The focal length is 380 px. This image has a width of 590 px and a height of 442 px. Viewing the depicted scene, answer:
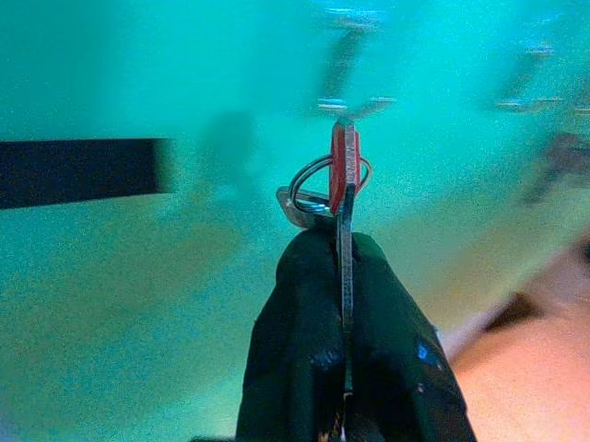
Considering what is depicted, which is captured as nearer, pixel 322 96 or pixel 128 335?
pixel 322 96

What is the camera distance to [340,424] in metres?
0.065

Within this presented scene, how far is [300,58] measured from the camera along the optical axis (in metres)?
0.093

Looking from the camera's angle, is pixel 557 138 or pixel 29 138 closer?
pixel 29 138

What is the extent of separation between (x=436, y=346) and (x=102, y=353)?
0.113 metres

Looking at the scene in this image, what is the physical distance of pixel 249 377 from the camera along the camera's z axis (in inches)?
2.45

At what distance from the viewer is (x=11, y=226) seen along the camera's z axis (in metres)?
0.084

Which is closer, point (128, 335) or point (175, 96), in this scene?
point (175, 96)

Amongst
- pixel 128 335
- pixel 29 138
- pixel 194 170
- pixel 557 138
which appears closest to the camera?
pixel 29 138

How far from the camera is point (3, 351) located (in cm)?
10.6

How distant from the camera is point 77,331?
115mm

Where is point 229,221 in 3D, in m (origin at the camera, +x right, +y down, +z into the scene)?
(-0.022, 0.000, 0.118)

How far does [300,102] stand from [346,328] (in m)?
0.062

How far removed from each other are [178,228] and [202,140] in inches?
1.13

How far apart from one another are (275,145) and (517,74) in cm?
10.5

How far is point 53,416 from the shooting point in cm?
13.8

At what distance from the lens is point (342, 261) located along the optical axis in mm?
75

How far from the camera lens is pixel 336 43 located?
9.5 cm

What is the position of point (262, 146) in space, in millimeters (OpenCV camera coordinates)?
(-10, -21, 105)

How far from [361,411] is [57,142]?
79mm

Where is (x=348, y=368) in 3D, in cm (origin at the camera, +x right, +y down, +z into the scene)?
(0.9, 2.6, 6.5)

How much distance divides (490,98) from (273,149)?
0.313ft

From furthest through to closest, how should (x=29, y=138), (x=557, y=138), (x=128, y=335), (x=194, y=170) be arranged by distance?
(x=557, y=138) > (x=128, y=335) > (x=194, y=170) > (x=29, y=138)
